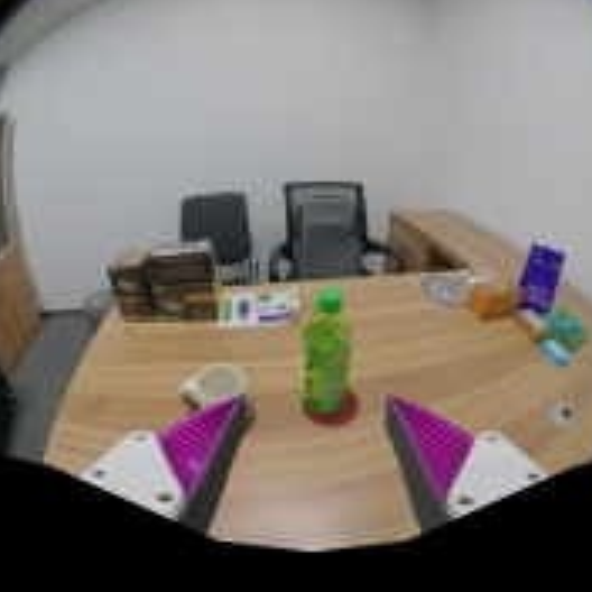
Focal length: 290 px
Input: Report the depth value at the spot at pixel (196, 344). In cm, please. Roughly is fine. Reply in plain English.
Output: The z-distance from the camera to the spot at pixel (196, 344) is 58 centimeters.
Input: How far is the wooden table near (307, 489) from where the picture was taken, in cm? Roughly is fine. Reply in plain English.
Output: From where the picture was taken, the wooden table near (307, 489) is about 32 centimeters away.
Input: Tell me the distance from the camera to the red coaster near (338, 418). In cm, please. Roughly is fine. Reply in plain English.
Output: The red coaster near (338, 418) lies at roughly 42 centimeters from the camera.
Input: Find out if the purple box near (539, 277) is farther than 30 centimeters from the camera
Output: yes
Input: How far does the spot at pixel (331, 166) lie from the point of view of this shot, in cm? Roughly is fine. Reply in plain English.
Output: From the viewpoint of this photo, the spot at pixel (331, 166) is 169 centimeters away.
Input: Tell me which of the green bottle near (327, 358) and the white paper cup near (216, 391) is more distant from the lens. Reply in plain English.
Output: Checking the green bottle near (327, 358) against the white paper cup near (216, 391), the farther from the camera turns out to be the white paper cup.
